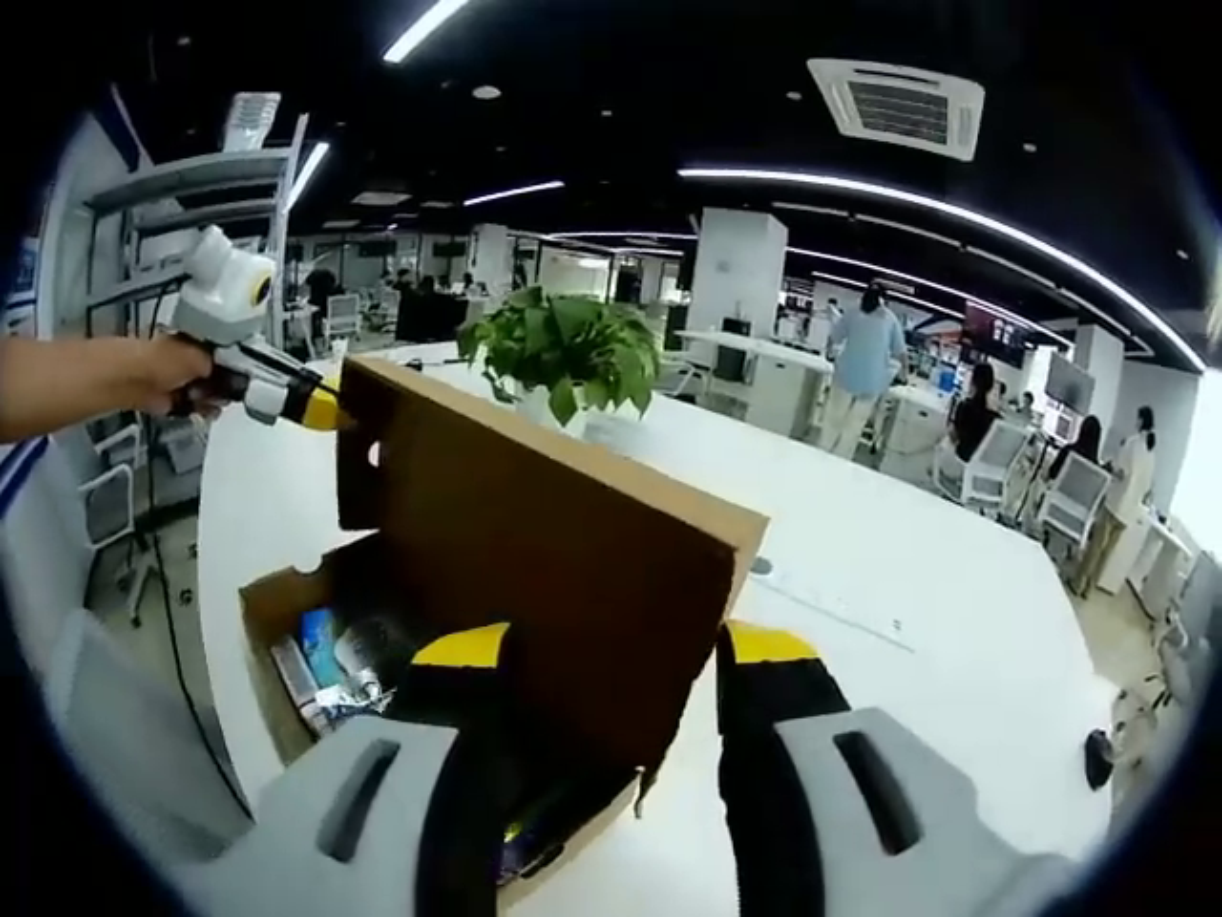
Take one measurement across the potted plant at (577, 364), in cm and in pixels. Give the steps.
Physical size ≈ 35.2 cm
Opposite edges: (459, 340), (653, 381)
Apparent size = √((653 - 459)² + (381 - 340)²) = 198 px
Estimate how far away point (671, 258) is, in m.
5.433
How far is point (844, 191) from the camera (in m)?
3.208
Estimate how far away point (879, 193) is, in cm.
261.5
